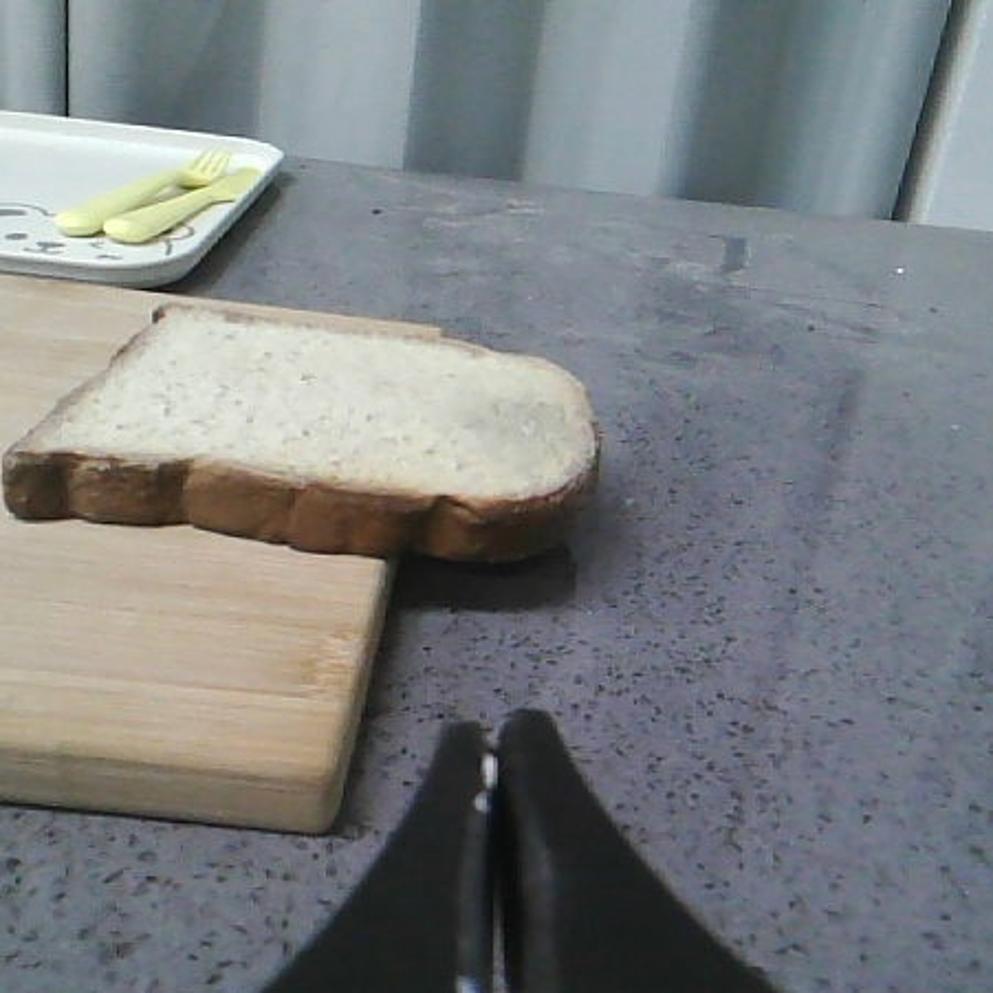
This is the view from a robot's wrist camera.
How far is the bread from where the picture was taken (metres)? Reply in plain English. Estimated at 0.274 m.
So is the bread left of the fingers, or right of them? Reply in plain English. Left, I think.
